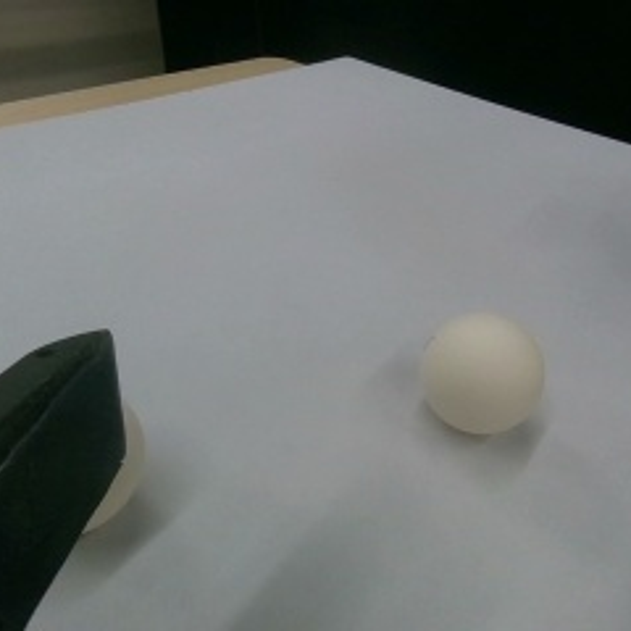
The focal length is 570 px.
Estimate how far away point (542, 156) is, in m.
0.413
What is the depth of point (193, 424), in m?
0.186
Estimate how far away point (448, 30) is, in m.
0.893
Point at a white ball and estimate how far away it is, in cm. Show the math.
Position in the image: (482, 361)
Opposite edges: (421, 373), (542, 373)
Apparent size = 542 - 421 = 121 px
True size ~ 3.8 cm
Depth = focal length * true size / apparent size = 570 * 3.8 / 121 = 17.9 cm
